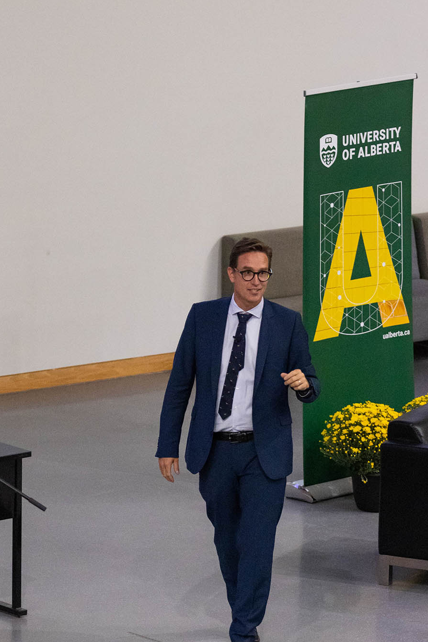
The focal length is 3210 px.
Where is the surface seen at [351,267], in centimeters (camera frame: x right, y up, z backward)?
(73, 28, -1712)

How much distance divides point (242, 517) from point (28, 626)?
1249 mm

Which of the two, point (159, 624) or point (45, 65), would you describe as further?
point (45, 65)

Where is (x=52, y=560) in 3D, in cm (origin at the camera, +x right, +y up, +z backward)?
(-75, -111, -1495)

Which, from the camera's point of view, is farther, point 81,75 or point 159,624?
point 81,75

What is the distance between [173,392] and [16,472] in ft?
3.13

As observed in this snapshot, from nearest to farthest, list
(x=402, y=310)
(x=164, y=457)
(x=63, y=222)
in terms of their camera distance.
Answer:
(x=164, y=457) < (x=402, y=310) < (x=63, y=222)

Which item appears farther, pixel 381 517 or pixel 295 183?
pixel 295 183

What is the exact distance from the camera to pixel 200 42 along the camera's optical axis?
70.6ft

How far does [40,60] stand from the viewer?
2045 centimetres

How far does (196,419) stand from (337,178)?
4346mm

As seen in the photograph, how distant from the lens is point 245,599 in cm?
1266

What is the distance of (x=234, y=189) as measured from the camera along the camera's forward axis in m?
22.1

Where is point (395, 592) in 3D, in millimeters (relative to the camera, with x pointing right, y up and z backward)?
(808, -1208, -14281)

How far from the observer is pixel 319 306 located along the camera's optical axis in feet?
55.3

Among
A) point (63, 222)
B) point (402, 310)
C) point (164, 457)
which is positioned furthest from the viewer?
point (63, 222)

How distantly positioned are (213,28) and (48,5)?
158cm

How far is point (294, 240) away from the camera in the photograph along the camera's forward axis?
22.2 metres

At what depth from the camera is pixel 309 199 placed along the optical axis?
658 inches

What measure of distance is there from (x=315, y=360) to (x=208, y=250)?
17.3ft

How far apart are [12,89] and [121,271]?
1752 mm

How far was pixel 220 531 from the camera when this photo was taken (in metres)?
13.0

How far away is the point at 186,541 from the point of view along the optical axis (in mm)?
15503
